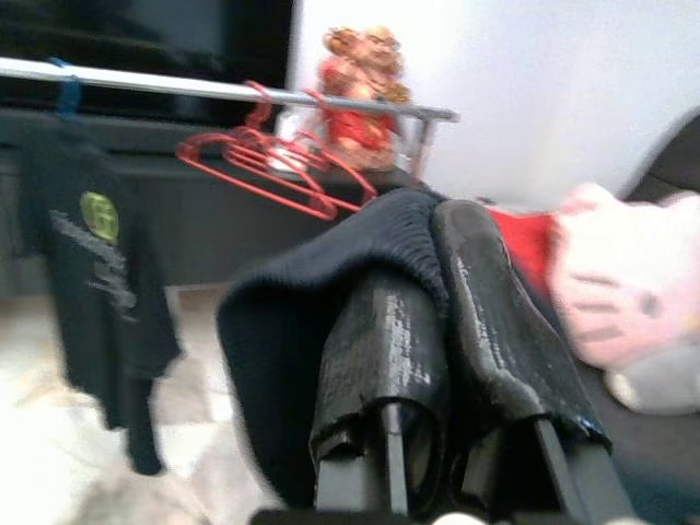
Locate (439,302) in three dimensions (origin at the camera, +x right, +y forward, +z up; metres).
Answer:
(0.013, 0.063, -0.007)

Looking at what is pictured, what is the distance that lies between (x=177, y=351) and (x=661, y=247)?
95.6cm

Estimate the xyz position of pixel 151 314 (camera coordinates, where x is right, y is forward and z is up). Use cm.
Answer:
(-30.3, 67.7, -9.5)

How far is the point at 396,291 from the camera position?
0.062 meters

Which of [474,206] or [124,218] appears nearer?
[474,206]

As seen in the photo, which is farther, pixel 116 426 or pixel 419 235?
pixel 116 426

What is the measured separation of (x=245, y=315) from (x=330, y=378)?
2.5 centimetres

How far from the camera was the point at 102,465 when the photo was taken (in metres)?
0.973

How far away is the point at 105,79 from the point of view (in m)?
0.664

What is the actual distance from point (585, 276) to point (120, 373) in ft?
2.897

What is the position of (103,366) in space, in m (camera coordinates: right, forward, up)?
(-0.459, 0.823, -0.214)

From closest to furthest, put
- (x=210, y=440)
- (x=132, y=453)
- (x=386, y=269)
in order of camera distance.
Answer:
(x=386, y=269)
(x=132, y=453)
(x=210, y=440)

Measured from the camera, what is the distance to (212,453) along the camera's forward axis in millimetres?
1047

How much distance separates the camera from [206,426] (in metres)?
1.115

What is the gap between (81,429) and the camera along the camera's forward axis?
1.046m

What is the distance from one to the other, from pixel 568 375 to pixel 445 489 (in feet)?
0.084

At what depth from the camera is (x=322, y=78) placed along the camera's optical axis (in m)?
1.408

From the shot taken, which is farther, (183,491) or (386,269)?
(183,491)

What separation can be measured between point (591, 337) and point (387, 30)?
107.4 cm

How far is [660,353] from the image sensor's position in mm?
841

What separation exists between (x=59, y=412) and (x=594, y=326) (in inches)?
48.31

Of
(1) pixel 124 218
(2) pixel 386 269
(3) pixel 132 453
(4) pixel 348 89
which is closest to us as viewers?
(2) pixel 386 269

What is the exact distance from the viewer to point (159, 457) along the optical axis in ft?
2.837
